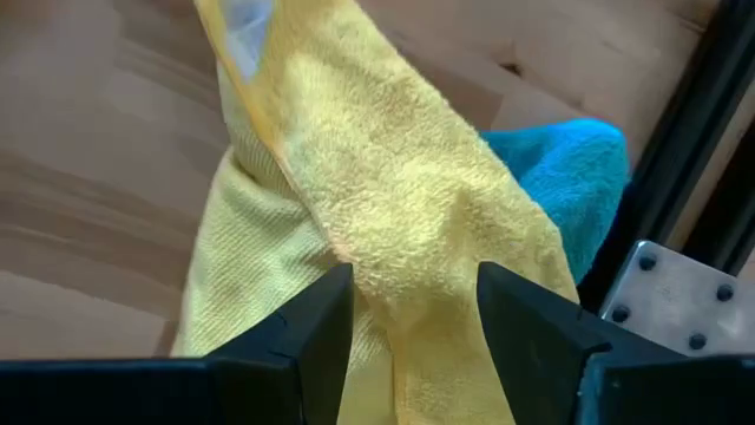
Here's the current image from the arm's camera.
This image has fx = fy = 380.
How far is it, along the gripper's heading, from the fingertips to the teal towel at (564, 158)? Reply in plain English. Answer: That'd be 7.9 cm.
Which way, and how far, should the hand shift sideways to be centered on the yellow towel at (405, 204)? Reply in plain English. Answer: That's 0.4 cm to the left.
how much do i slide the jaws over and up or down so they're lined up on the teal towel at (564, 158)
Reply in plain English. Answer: Move the gripper 7.2 cm to the right and 1.8 cm up.
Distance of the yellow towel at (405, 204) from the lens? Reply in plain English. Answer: Somewhere near 14.3 cm.
